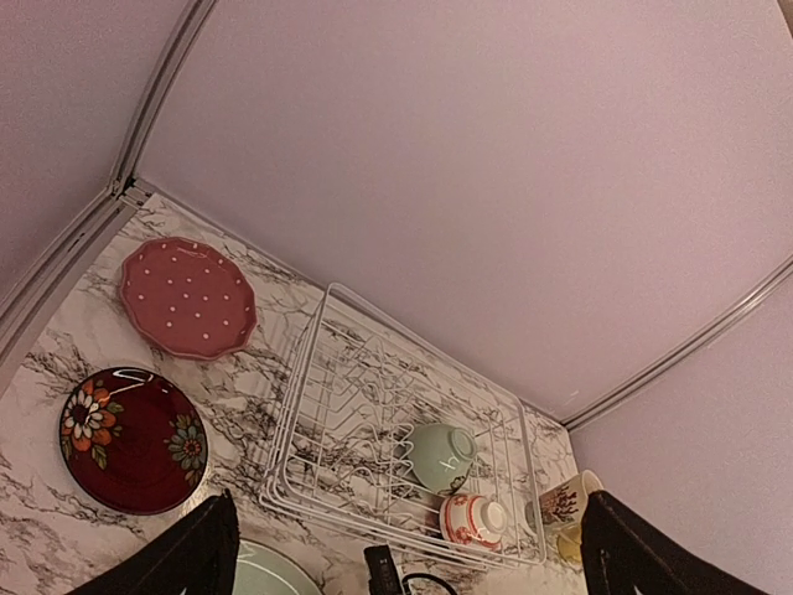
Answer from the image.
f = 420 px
### Where, right or left, would the pink dotted plate located at (188, 300) be in a left-right mirrored copy of the picture?
(1) left (2) right
2

### Viewed in portrait after a clockwise quarter-turn, does the pink dotted plate located at (188, 300) lie toward the bottom or top?
(1) top (2) bottom
1

